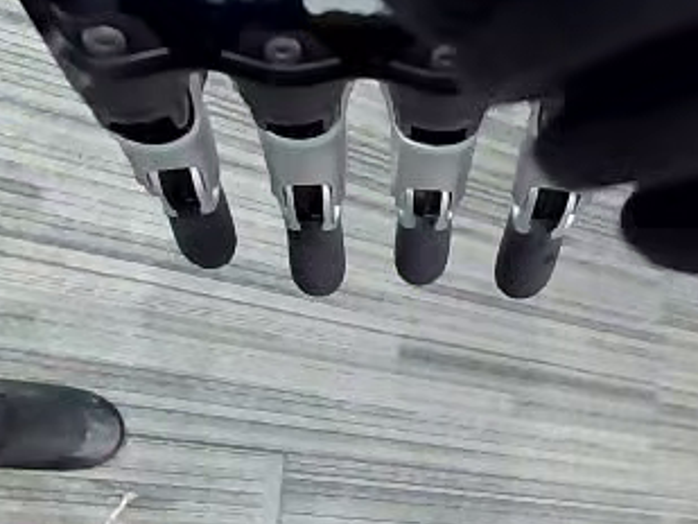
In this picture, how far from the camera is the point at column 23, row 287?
Somewhere near 59.5 centimeters.

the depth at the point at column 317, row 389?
About 65.0 centimeters.

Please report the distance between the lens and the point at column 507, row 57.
About 7.1 centimeters.

